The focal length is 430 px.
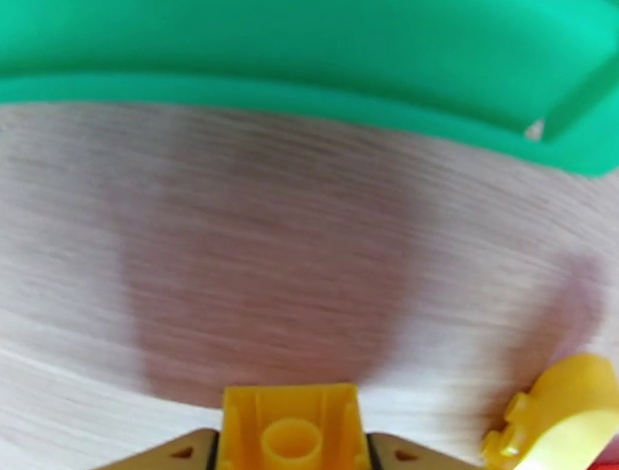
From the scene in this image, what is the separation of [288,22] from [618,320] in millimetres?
132

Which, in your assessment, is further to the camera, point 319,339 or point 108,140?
point 319,339

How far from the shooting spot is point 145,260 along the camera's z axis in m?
0.083

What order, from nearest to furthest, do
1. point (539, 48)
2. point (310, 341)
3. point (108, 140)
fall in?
point (539, 48) < point (108, 140) < point (310, 341)

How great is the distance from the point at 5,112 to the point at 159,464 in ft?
0.256

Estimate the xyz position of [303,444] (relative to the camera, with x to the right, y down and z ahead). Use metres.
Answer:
(-0.001, 0.041, 0.077)

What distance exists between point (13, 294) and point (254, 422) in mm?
65

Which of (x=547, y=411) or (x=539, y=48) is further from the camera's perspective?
(x=547, y=411)

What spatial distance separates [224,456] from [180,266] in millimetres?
39

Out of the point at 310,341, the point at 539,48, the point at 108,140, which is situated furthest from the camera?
the point at 310,341

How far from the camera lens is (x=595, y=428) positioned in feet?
0.258

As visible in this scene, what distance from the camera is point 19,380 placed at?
0.092 meters

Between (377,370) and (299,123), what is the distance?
0.061 meters

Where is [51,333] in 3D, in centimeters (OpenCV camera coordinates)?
(-6.3, 2.4, 8.8)

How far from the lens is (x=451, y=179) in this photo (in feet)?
0.274

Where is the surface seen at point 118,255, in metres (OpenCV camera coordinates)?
(-0.040, 0.004, 0.082)

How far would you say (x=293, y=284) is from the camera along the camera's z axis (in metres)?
0.089

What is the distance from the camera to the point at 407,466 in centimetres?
7.2

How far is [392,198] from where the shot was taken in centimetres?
8.4

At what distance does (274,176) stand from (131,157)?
0.028m

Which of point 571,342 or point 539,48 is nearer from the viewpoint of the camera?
point 539,48

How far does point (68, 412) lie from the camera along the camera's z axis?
97 mm

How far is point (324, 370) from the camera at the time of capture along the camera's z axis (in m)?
0.098
